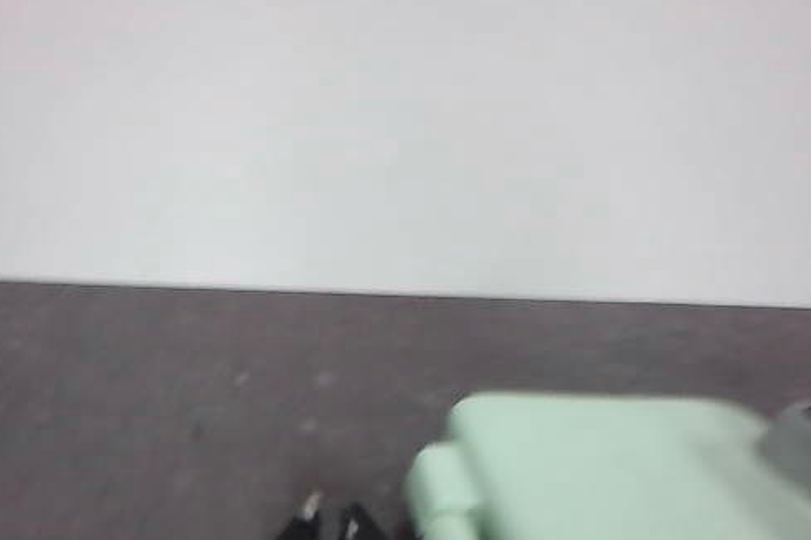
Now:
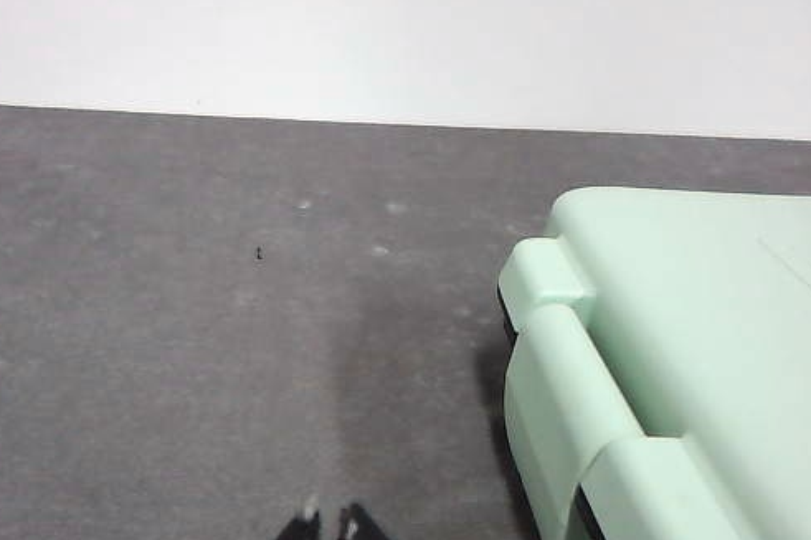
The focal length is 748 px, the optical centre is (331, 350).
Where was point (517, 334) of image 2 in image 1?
[420, 539]
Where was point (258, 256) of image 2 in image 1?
[198, 435]
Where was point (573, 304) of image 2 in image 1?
[468, 512]
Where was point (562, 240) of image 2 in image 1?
[459, 448]
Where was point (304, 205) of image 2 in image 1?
[241, 379]
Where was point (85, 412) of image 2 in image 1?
out of view
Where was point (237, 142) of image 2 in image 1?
[179, 313]
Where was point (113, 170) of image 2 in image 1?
[61, 346]
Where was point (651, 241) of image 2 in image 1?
[531, 451]
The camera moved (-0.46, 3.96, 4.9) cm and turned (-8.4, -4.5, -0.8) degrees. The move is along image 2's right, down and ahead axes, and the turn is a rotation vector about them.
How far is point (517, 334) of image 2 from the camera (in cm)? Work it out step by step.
Match in image 1: (420, 539)
Lens distortion: small
Without the rotation = (420, 539) rotated by (8.4, 4.5, 0.8) degrees = (475, 429)
Shift in y = 429 - 334 = 95 px
Pixels from centre = 429 - 350 = 79 px
Depth = (focal length · move down - pixels from centre · move ahead) / shift = (748 · 3.96 - 79 · 4.9) / 95 = (2962.08 - 387.1) / 95 = 2574.98 / 95 = 27.1 cm
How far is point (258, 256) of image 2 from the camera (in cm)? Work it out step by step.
Match in image 1: (198, 435)
Lens distortion: small
Without the rotation = (198, 435) rotated by (8.4, 4.5, 0.8) degrees = (258, 323)
Shift in y = 323 - 256 = 67 px
Pixels from centre = 323 - 350 = -27 px
Depth = (focal length · move down - pixels from centre · move ahead) / shift = (748 · 3.96 - (-27) · 4.9) / 67 = (2962.08 - (-132.3)) / 67 = 3094.38 / 67 = 46.2 cm
